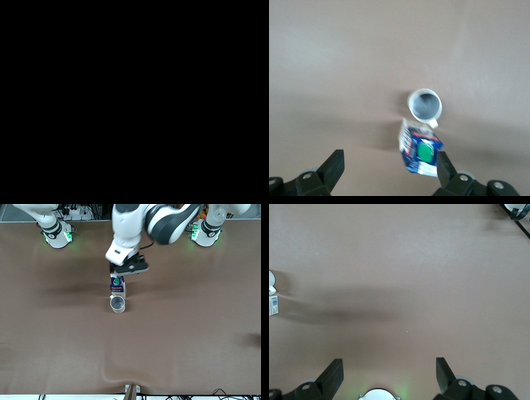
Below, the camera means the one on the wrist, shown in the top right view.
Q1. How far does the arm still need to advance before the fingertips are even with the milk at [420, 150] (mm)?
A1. 139 millimetres

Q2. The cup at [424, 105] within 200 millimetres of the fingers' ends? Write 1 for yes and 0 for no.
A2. 0

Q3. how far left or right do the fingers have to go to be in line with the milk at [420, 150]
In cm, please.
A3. right: 4.8 centimetres

